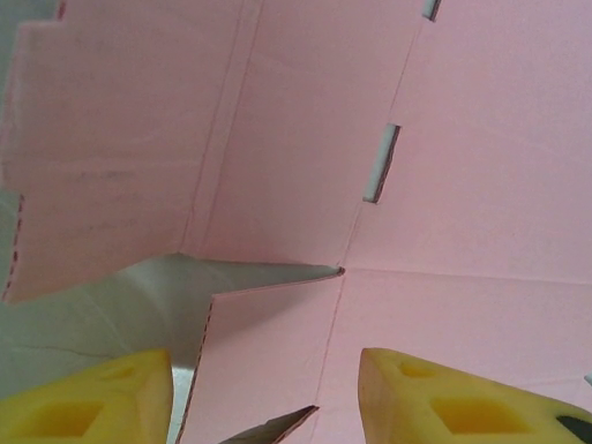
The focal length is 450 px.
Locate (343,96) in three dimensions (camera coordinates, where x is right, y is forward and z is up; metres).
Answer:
(0.011, 0.103, 0.029)

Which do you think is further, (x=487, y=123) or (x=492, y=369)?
(x=492, y=369)

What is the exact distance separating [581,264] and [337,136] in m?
0.13

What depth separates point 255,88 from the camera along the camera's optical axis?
9.1 centimetres

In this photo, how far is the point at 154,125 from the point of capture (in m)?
0.08

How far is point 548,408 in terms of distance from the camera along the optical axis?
6.9 cm

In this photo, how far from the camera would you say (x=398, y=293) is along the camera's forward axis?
13.4cm

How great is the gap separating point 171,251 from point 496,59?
0.10m

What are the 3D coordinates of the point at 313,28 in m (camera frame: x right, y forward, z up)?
(0.004, 0.094, 0.041)

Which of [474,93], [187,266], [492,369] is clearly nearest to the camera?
[187,266]

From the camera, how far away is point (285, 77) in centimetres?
9.4

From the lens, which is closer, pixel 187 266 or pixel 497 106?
pixel 187 266

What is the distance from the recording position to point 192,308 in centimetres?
10.1

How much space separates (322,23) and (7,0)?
0.193 ft

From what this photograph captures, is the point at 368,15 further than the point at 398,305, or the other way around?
the point at 398,305

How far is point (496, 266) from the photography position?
155mm

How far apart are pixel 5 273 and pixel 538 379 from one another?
0.20 meters

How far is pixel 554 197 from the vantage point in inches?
6.25

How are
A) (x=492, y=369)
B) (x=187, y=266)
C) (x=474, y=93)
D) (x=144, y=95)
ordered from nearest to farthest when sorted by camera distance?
(x=144, y=95)
(x=187, y=266)
(x=474, y=93)
(x=492, y=369)

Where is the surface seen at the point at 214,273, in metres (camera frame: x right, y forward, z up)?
(-0.018, 0.101, -0.012)

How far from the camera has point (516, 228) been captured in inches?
6.04

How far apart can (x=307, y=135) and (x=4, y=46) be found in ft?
0.20

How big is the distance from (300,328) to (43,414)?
0.07 m
